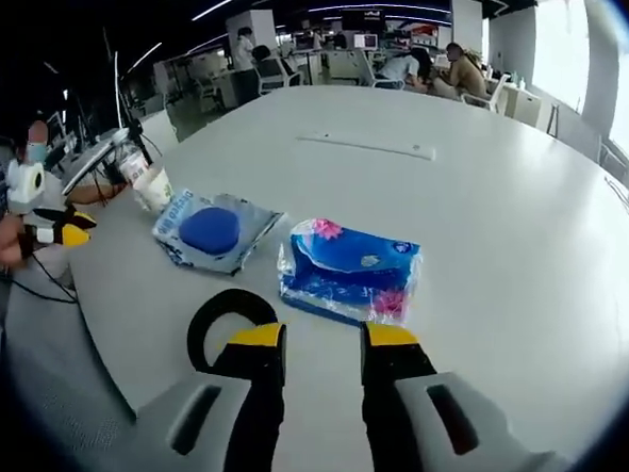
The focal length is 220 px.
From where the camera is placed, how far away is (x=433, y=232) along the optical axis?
25.3 cm

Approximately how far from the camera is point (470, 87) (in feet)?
4.87

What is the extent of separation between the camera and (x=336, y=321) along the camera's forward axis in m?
0.20

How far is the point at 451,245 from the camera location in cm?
23.7

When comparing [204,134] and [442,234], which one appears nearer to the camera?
[442,234]

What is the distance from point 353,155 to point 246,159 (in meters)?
0.22

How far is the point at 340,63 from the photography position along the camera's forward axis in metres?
4.17

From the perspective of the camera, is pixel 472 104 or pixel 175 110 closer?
pixel 472 104

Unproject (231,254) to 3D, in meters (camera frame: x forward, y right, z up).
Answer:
(0.258, -0.100, -0.023)

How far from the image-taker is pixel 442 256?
22.9 cm

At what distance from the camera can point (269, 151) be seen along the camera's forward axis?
0.45 m

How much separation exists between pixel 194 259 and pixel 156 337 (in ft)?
0.38

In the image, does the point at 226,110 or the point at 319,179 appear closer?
the point at 319,179

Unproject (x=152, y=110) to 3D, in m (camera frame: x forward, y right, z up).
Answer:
(1.881, -1.982, 1.485)

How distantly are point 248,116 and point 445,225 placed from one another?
689 mm

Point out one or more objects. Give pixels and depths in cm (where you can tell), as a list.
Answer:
- tissue pack (351, 273): 21.0 cm
- sponge bag (213, 230): 28.6 cm
- cable coil (227, 310)

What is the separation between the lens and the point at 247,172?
1.306 feet

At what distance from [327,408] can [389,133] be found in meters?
0.51
